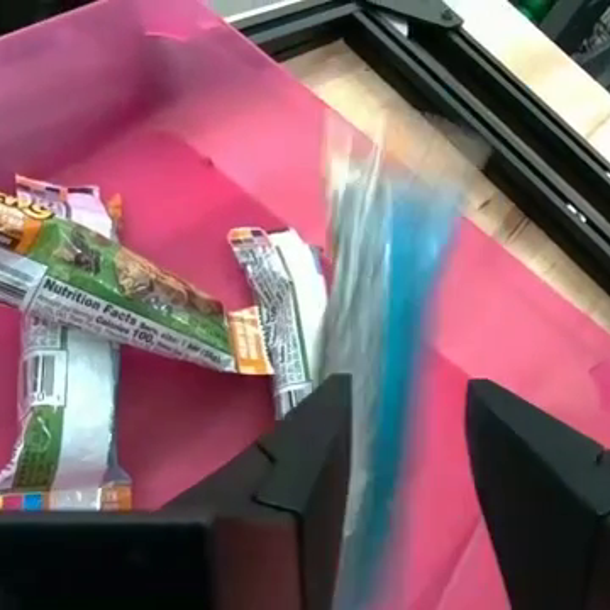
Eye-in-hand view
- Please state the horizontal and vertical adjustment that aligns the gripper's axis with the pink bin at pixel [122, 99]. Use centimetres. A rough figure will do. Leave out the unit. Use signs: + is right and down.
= -12, -6
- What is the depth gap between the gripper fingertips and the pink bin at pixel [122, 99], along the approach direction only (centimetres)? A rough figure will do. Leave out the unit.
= 16
